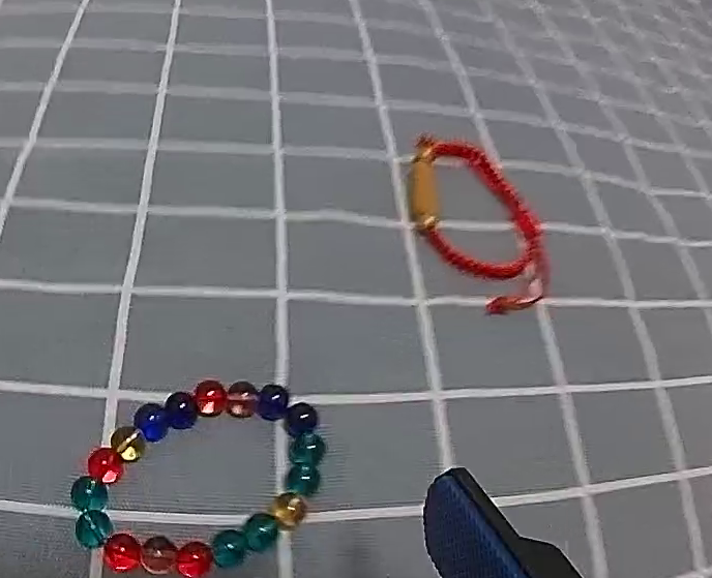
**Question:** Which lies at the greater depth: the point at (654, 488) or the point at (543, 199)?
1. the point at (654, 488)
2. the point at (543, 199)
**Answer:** 2. the point at (543, 199)

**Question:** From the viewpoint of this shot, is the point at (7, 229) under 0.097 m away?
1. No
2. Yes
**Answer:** 1. No

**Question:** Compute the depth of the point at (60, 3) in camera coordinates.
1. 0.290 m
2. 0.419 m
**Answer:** 1. 0.290 m

